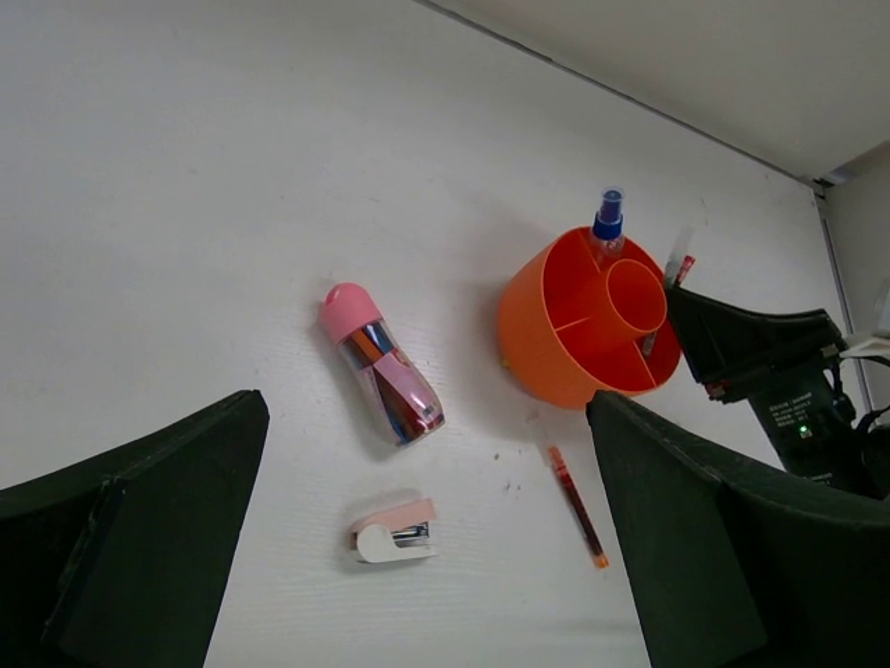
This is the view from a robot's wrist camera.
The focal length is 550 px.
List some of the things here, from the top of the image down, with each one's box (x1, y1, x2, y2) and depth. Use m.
1. orange desk organizer: [498, 227, 681, 409], 0.442 m
2. pink stapler: [350, 498, 437, 564], 0.387 m

